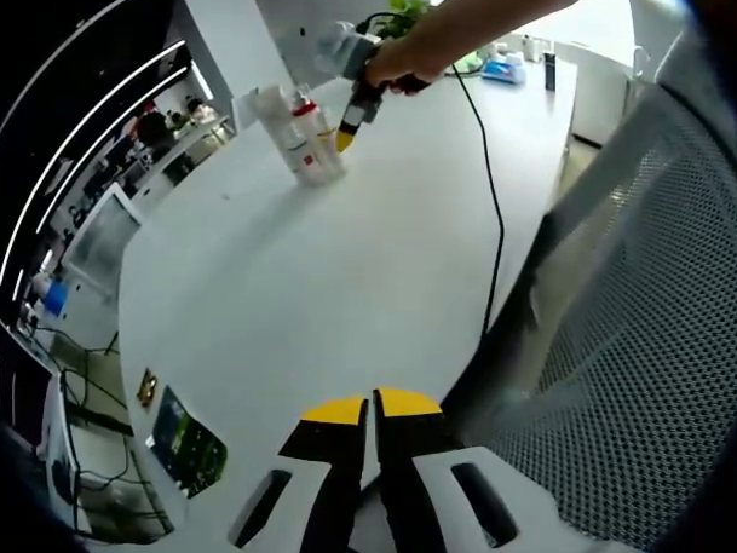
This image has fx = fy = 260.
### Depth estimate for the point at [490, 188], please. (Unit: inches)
12 in

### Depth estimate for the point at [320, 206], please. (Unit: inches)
14 in

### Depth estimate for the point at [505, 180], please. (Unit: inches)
12 in

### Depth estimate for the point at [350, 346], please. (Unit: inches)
9 in

